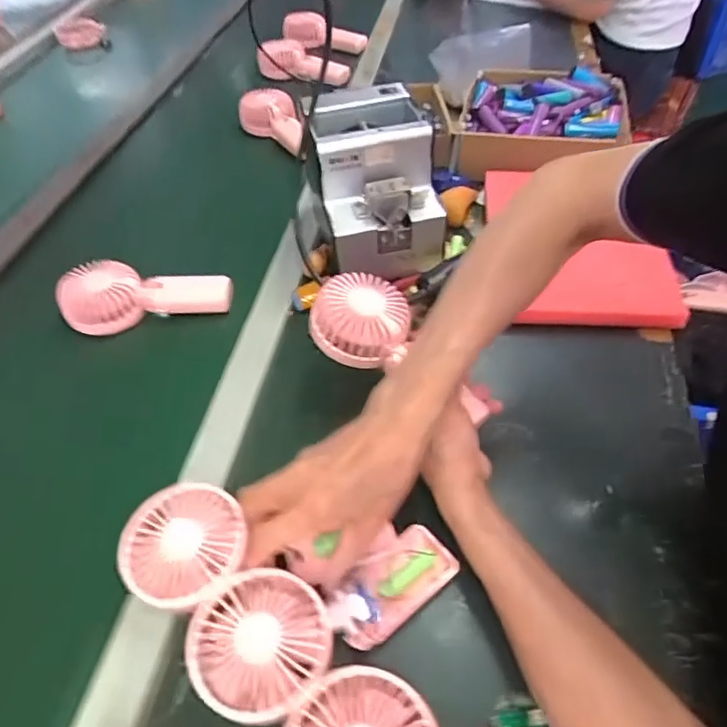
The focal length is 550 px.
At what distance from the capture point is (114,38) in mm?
1151

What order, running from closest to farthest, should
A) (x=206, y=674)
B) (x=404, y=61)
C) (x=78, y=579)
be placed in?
(x=206, y=674)
(x=78, y=579)
(x=404, y=61)

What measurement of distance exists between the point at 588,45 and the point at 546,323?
74.5 cm

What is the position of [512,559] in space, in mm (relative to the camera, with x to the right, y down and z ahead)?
(101, 133, 375)

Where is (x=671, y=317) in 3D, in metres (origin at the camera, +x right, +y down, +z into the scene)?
(0.306, -0.046, 0.551)

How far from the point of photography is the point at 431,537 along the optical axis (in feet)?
1.390

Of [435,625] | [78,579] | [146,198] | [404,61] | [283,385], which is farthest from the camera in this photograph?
[404,61]

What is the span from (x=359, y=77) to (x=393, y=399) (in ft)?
2.659

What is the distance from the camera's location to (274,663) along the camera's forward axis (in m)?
0.346

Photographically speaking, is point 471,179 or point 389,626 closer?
point 389,626

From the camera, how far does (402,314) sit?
0.493 metres

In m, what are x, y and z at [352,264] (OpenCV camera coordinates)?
(-0.012, -0.109, 0.610)

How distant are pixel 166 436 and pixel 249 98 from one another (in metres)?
0.525

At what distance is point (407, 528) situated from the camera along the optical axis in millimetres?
428

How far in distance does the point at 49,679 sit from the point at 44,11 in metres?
1.337

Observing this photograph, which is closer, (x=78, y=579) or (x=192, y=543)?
(x=192, y=543)

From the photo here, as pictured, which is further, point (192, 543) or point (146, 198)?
point (146, 198)

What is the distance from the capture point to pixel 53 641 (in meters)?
0.677

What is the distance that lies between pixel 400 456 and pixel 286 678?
6.07 inches

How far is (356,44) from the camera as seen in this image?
108.0 cm

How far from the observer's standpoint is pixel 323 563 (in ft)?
1.352

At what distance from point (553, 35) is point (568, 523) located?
0.964 metres

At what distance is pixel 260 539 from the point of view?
0.378 m
